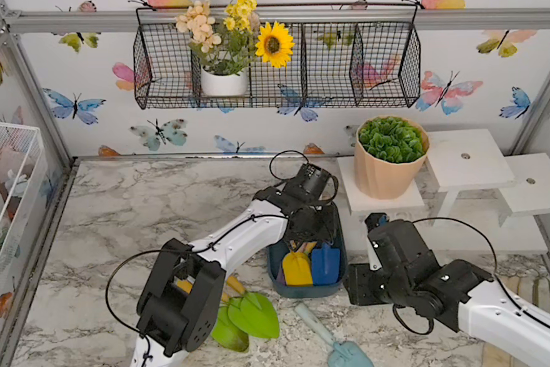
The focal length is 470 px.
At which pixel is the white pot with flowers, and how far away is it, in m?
(232, 37), 0.883 m
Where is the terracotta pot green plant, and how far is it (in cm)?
(391, 150), 85.2 cm
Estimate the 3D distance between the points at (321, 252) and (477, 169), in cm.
34.6
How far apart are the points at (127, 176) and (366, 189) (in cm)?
61.8
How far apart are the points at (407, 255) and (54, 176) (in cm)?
96.1
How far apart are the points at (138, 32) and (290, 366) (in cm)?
71.1
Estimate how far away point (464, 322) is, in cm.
57.0
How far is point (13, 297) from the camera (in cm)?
103.5
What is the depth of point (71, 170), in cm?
124.1
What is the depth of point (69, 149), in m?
1.235
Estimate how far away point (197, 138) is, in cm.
124.1
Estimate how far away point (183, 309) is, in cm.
60.0
